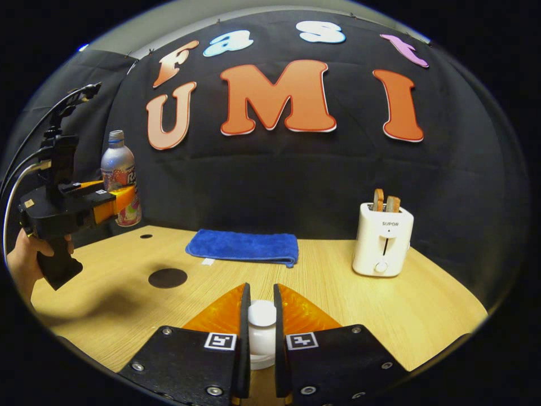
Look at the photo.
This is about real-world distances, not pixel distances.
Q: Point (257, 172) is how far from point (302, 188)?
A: 15.3cm
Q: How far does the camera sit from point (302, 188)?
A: 55.0cm
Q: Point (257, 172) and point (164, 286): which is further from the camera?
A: Point (257, 172)
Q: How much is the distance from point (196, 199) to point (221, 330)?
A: 62.7cm
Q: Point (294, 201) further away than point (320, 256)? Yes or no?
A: Yes
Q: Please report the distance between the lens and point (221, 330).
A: 7.3cm
